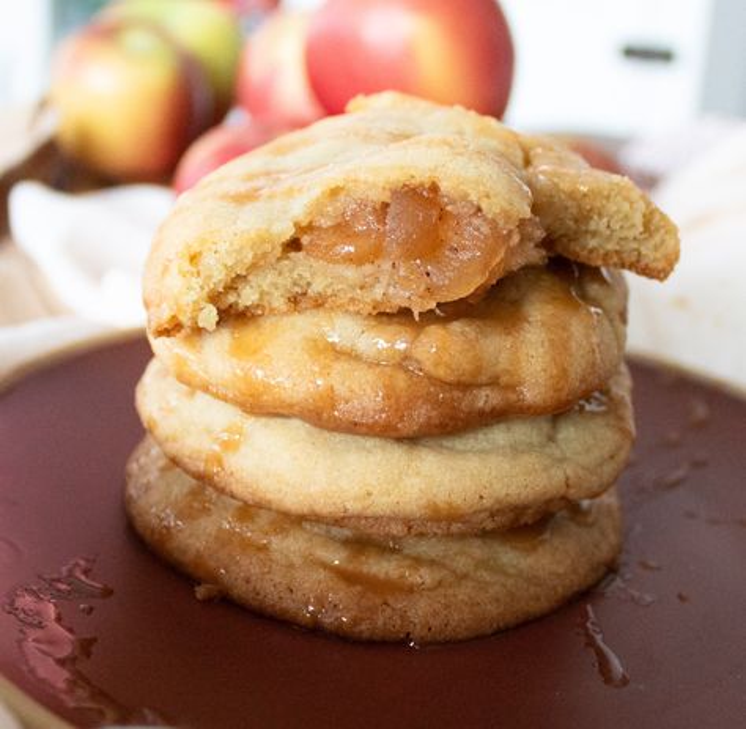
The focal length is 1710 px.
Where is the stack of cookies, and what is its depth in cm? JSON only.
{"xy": [392, 372], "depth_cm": 28.4}
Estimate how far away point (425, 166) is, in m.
0.281
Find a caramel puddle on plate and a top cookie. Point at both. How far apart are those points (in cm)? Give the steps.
Caramel puddle on plate: pixel (603, 652), depth ≈ 28.9 cm
Top cookie: pixel (391, 216), depth ≈ 28.3 cm
Gap in the image plane ≈ 8.1 cm
Depth gap = 28.9 - 28.3 = 0.6 cm
Straight-line distance = sqrt(gap in the image plane^2 + depth gap^2) = sqrt(8.1^2 + 0.6^2) = 8.1 cm
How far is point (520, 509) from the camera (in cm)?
29.8
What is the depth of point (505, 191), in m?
0.281
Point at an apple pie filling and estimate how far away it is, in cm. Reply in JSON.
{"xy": [422, 243], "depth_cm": 28.3}
